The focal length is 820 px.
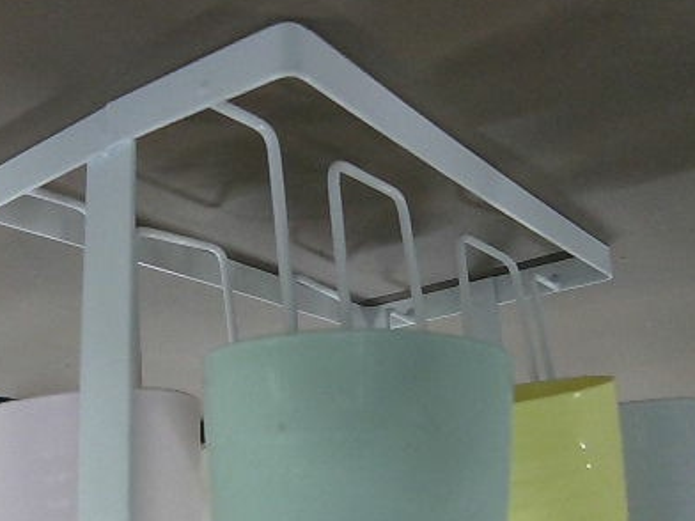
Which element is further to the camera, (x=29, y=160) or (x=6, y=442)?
(x=29, y=160)

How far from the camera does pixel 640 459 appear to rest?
28.0 centimetres

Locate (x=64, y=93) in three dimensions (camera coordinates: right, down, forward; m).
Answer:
(-0.077, -0.046, 0.222)

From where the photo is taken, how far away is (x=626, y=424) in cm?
28.3

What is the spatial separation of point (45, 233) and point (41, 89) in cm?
7.5

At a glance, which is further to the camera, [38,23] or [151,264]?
[151,264]

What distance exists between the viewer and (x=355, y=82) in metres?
0.216

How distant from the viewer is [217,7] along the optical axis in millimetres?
194

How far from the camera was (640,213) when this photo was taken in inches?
13.14

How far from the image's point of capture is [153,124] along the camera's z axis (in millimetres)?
215

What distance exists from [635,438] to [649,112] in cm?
10.9

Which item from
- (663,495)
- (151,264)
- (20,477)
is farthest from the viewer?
(151,264)

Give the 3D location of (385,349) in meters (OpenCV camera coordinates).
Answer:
(0.008, 0.018, 0.169)

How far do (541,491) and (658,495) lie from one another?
0.074 m

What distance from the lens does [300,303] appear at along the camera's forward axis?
393 millimetres

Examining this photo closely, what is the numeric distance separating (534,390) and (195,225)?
14.6 centimetres

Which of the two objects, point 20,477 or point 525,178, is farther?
point 525,178

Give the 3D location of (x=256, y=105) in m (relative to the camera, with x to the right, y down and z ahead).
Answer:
(-0.026, -0.044, 0.235)

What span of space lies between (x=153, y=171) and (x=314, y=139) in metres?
0.057

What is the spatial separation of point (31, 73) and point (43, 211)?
7.9cm

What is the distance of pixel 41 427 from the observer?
21.7cm

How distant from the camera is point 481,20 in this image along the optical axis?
0.673 ft

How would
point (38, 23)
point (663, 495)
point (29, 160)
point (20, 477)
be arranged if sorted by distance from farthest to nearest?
point (663, 495)
point (29, 160)
point (20, 477)
point (38, 23)
